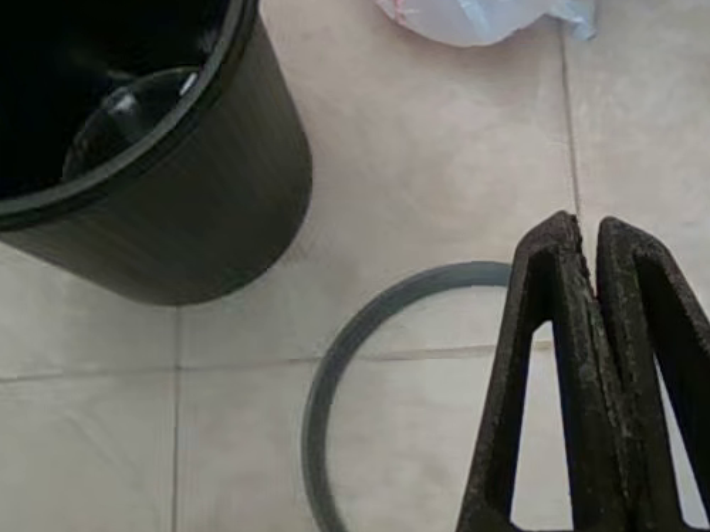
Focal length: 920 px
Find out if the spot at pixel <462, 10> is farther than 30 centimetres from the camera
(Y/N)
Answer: Y
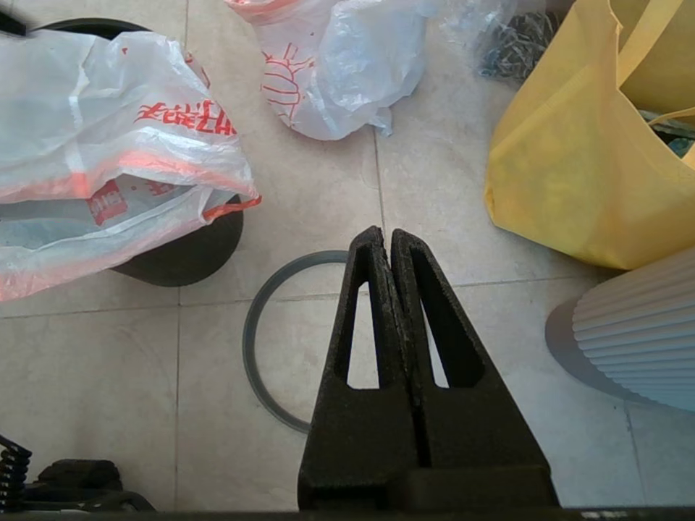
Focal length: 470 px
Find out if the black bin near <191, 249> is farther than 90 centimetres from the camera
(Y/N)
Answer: N
